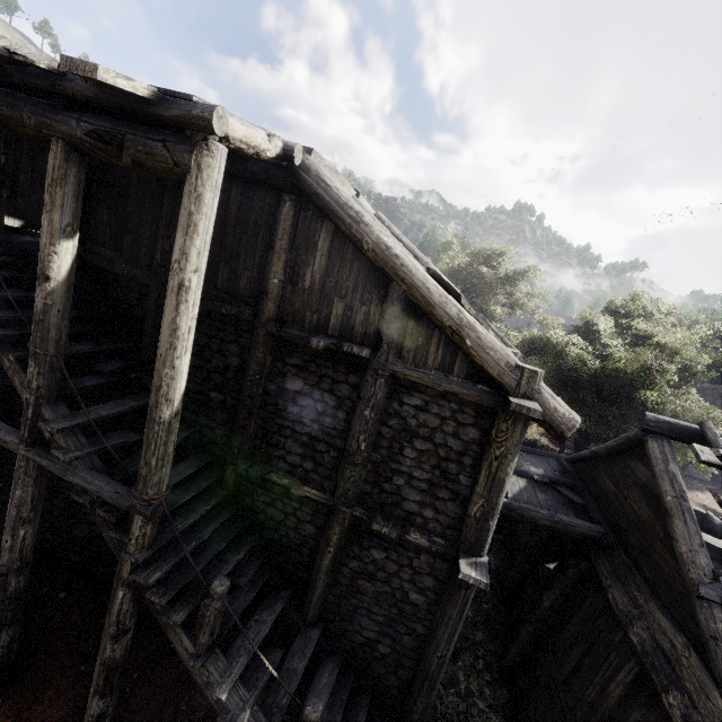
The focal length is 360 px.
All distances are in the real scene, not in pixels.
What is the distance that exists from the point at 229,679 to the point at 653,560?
760 centimetres

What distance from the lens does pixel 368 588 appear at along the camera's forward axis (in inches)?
273

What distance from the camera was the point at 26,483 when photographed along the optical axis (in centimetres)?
596

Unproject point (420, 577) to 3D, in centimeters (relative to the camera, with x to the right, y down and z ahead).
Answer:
(111, 404, 675)

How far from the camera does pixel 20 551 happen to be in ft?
20.6

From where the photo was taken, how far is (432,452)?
6.46 m

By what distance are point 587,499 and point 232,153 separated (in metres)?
11.6

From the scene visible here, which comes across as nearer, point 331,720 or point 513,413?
point 513,413

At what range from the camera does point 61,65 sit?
3682 mm

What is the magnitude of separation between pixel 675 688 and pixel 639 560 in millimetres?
2284

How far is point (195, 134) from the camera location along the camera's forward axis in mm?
4441

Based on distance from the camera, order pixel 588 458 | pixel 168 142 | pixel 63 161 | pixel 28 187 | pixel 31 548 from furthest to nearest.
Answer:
pixel 588 458, pixel 28 187, pixel 31 548, pixel 63 161, pixel 168 142

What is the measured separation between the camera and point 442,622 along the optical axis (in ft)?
21.9

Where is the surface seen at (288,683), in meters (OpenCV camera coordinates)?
(-1.29, 5.70, 6.39)

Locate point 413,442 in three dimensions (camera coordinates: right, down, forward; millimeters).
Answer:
(948, 1478, 6523)

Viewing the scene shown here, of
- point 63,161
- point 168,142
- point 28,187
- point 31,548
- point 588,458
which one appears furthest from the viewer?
point 588,458

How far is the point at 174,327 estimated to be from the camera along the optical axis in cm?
491

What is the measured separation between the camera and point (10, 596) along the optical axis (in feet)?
21.1

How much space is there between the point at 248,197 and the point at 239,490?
584cm

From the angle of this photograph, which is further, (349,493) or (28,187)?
(28,187)

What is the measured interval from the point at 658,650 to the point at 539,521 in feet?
9.82

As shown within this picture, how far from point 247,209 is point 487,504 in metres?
6.85

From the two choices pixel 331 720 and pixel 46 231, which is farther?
pixel 331 720
